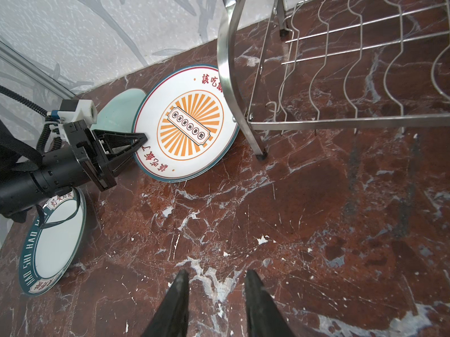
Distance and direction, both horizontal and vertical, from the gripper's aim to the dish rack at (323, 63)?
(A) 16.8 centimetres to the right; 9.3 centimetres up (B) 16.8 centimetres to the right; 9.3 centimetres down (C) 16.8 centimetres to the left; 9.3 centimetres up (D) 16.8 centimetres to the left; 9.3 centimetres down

A

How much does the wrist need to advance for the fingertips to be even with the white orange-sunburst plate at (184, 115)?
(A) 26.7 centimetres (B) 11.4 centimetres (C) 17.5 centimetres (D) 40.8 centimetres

A

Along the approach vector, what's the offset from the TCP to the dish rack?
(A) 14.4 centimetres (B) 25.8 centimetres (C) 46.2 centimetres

B

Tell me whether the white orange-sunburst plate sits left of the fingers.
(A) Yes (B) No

A

